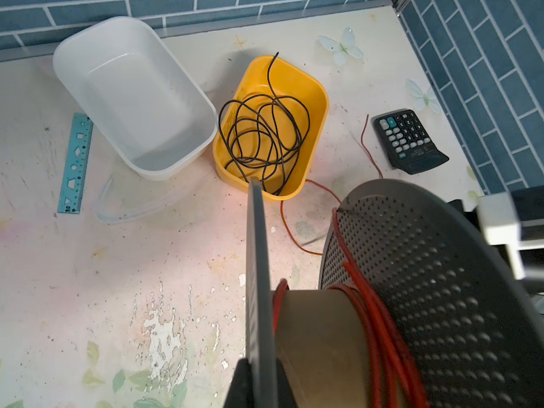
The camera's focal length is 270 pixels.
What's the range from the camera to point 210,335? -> Approx. 42.3cm.
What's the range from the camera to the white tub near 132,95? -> Approx. 47.3cm.
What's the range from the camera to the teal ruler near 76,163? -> Approx. 42.1cm.
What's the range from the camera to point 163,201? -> Approx. 44.9cm.
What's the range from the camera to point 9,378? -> Approx. 33.4cm.
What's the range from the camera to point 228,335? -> Approx. 43.2cm.
